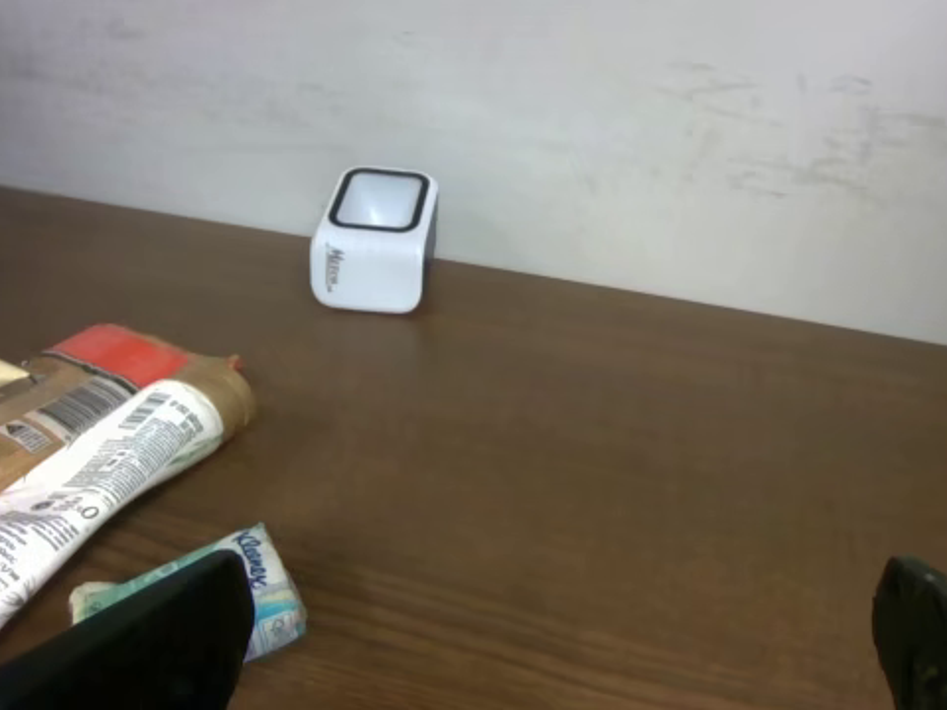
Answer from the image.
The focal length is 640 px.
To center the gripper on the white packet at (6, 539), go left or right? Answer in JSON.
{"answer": "left"}

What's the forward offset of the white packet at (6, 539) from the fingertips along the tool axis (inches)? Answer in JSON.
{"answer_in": 4.9}

